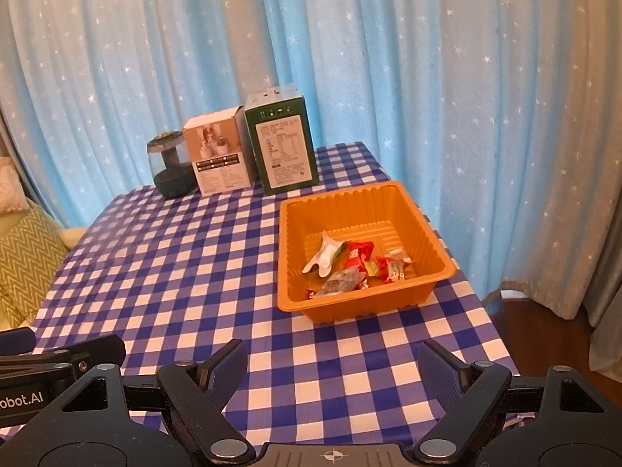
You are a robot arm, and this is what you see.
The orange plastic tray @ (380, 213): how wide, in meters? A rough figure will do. Approximately 0.22 m
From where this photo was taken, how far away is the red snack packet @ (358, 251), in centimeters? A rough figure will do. Approximately 52 cm
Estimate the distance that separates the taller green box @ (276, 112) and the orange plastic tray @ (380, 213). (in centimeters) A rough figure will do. Approximately 30 cm
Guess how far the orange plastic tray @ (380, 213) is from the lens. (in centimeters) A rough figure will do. Approximately 63 cm
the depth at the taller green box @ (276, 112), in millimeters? Approximately 677 mm
